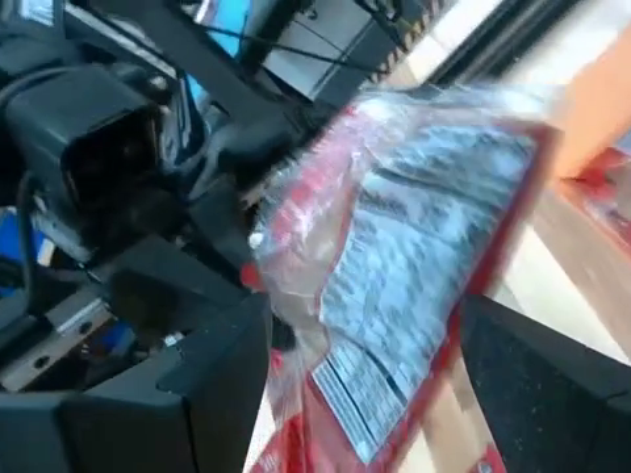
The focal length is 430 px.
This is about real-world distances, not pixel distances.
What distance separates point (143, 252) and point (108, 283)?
19 millimetres

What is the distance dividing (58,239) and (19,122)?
5.0cm

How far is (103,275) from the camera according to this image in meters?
0.178

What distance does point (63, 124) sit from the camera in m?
0.166

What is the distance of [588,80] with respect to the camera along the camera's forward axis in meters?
0.339

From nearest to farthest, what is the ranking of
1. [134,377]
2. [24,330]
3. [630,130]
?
[134,377]
[24,330]
[630,130]

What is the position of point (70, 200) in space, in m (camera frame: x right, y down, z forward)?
(-0.101, -0.015, 0.177)

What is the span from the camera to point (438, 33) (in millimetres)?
543

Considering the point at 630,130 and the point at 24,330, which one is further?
the point at 630,130

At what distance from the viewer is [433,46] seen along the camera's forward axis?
540 mm

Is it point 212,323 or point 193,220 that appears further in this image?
point 193,220

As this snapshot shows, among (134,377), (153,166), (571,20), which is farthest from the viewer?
(571,20)

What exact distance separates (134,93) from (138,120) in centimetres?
1.2

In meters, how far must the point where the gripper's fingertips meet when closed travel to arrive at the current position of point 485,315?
0.030

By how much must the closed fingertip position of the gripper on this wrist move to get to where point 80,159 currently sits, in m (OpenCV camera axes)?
(-0.107, -0.049, 0.062)

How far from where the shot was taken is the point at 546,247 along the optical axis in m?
0.363

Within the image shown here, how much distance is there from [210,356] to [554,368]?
5.6 centimetres

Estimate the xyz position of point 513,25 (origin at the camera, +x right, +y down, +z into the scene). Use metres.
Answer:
(0.207, -0.221, 0.438)

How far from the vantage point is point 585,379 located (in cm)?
6.2

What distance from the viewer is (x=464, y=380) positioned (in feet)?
1.221

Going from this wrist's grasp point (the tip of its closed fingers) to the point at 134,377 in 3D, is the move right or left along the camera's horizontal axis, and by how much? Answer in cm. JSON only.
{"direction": "left", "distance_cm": 4.0}

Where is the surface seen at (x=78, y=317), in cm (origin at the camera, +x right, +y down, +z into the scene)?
(-10.2, 3.5, 18.4)

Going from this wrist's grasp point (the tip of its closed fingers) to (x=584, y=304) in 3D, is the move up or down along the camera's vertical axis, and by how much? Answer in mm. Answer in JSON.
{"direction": "down", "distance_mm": 34}

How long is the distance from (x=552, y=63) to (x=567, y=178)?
134 mm

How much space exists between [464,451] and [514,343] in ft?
1.071

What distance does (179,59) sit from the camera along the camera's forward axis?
18.67 inches

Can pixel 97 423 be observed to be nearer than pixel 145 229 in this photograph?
Yes
